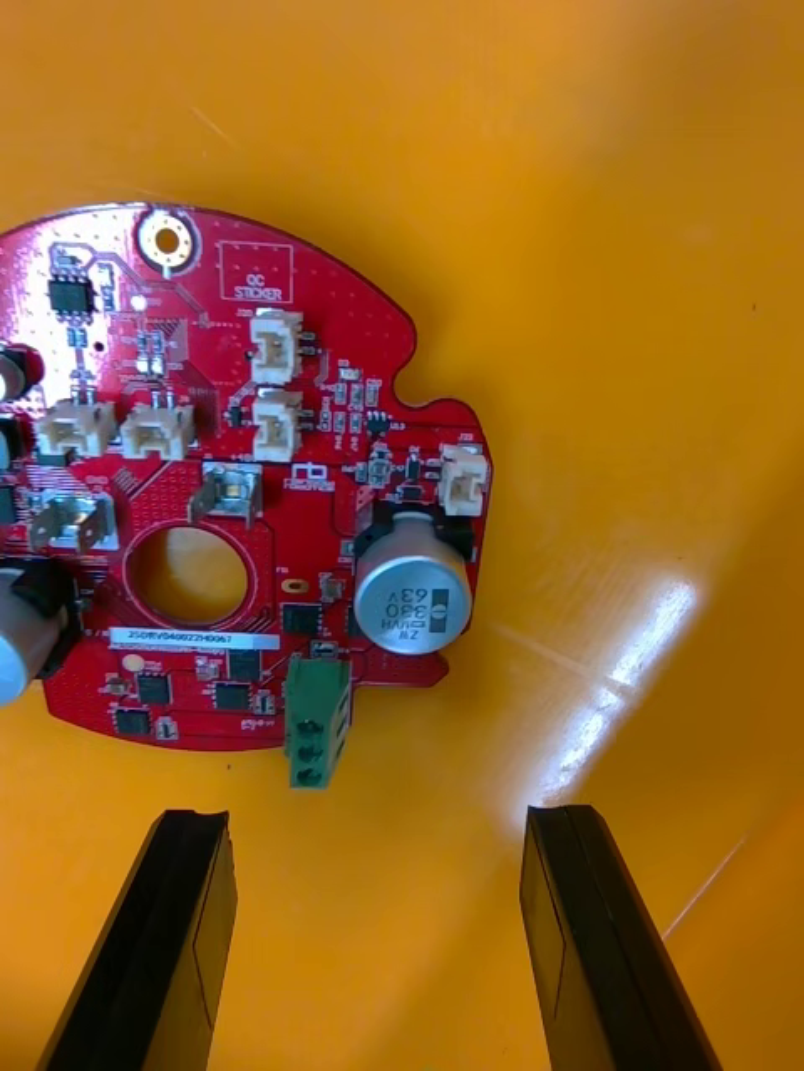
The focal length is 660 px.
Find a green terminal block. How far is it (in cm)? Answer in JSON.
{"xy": [317, 700], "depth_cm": 10.4}
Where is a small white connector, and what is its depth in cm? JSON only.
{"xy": [141, 432], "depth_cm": 8.8}
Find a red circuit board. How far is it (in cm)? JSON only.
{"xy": [141, 332], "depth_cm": 8.8}
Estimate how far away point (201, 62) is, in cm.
9.1
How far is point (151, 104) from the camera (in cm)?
9.3
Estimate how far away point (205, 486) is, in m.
0.10
